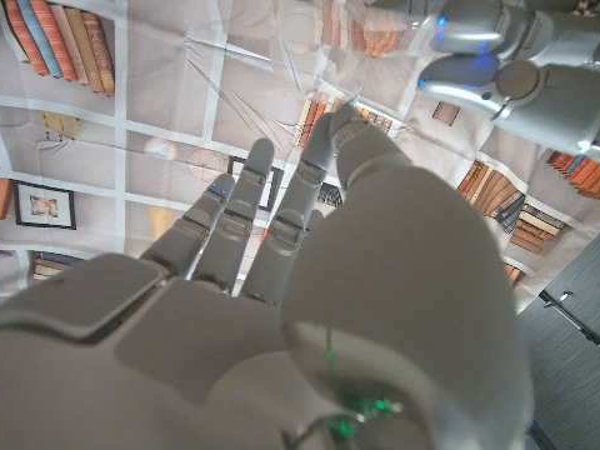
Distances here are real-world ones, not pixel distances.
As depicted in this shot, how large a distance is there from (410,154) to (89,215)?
0.707 meters

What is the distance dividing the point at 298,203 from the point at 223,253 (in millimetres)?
42

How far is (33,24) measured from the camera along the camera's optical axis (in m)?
0.409

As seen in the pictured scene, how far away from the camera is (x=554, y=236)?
31.68 inches

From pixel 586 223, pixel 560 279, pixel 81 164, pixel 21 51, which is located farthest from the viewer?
pixel 560 279

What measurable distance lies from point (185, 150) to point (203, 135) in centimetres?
4.6

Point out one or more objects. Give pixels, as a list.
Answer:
- screen protector (296,68)

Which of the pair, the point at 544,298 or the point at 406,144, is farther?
the point at 544,298

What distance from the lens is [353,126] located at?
124 mm

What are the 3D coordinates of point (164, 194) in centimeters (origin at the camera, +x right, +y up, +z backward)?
(-28.9, 6.0, -58.0)

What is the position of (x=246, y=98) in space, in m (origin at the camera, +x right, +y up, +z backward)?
(-0.099, 0.215, -0.514)

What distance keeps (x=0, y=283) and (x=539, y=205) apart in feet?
4.496

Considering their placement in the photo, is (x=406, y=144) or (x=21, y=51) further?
(x=406, y=144)

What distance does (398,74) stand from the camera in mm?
538

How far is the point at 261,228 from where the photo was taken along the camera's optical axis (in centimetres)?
65.7

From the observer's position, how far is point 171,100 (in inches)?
19.55

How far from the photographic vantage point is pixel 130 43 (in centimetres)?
44.7

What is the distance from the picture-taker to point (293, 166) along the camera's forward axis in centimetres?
59.3
